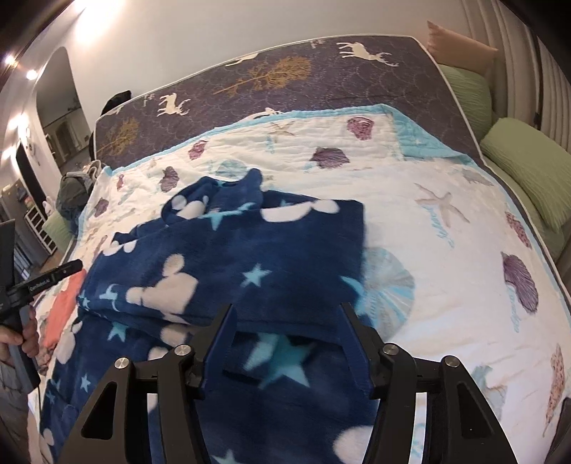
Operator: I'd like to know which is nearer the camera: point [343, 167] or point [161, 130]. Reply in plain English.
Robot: In the depth comparison of point [343, 167] and point [161, 130], the closer one is point [343, 167].
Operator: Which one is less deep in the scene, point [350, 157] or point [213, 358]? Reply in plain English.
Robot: Of the two, point [350, 157] and point [213, 358], the one nearest the camera is point [213, 358].
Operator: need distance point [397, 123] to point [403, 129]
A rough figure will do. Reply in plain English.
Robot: Measured in 3D, the distance from point [397, 123] to point [403, 129] is 1 inch.
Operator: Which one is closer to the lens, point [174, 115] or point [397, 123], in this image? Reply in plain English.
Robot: Between point [174, 115] and point [397, 123], the one more in the foreground is point [397, 123].
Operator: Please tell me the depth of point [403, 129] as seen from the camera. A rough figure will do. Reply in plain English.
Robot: From the viewpoint of this photo, point [403, 129] is 22 inches away.
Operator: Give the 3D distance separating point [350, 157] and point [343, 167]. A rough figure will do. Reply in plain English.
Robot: Point [350, 157] and point [343, 167] sit about 3 inches from each other.
